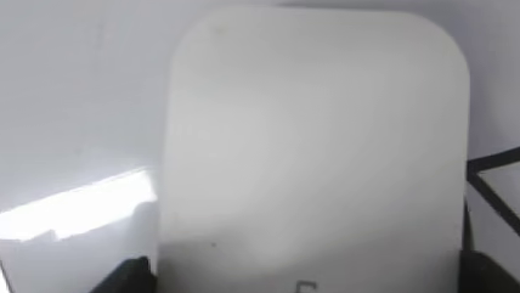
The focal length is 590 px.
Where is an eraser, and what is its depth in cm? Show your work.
Position in the image: (309, 253)
Edge pixels: (159, 243), (458, 252)
Size in pixels = √((458 − 159)² + (252 − 243)²) = 299 px
Actual size ≈ 5.6 cm
Distance = focal length × actual size ÷ size in pixels = 590 × 5.6 ÷ 299 = 11.1 cm
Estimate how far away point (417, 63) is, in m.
0.113
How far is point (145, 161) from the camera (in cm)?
15.8
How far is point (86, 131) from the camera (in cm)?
15.7
